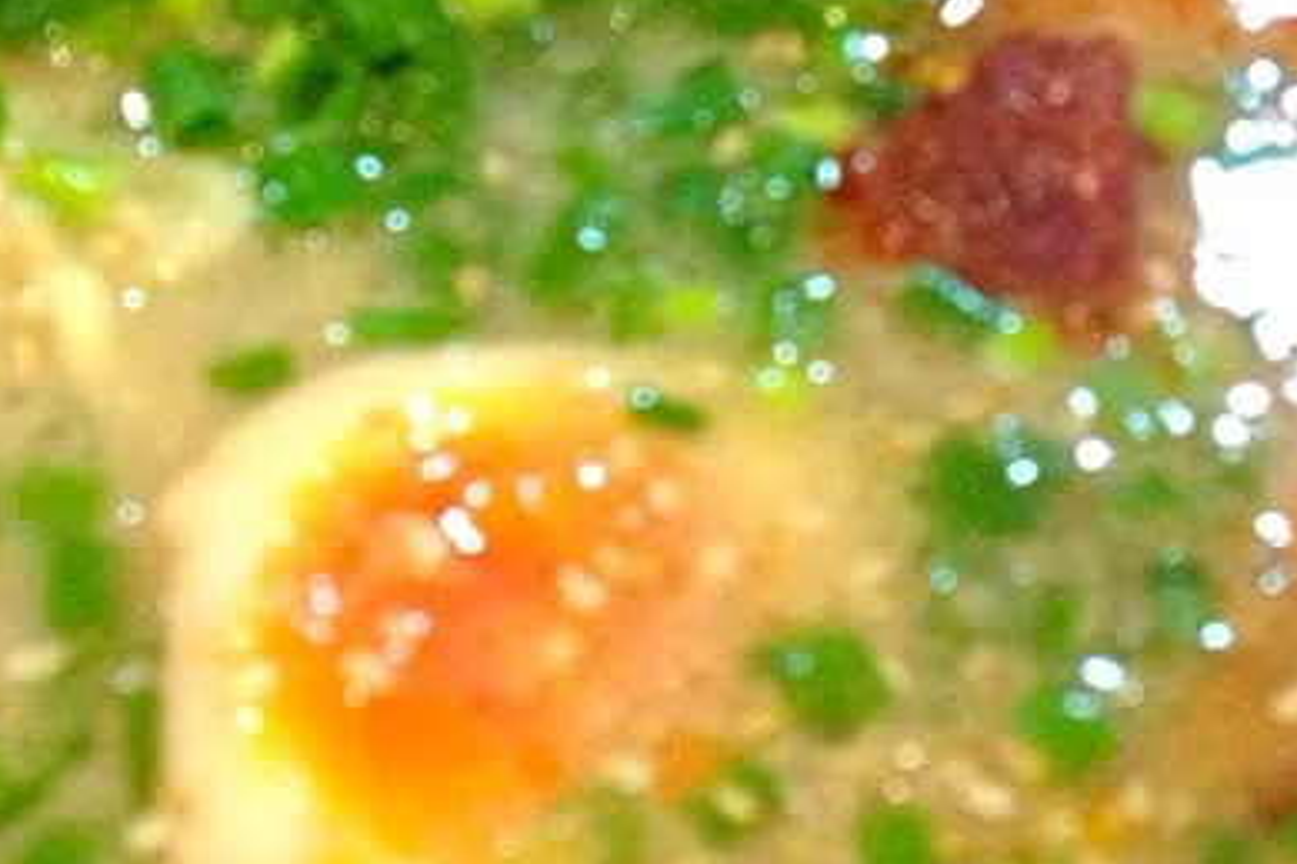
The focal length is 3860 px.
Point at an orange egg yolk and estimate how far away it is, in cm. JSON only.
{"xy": [481, 612], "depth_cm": 26.8}
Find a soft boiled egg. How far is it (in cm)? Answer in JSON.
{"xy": [465, 638], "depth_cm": 26.7}
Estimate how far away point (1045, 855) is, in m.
0.26
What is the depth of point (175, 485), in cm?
28.1
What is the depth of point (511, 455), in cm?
27.7
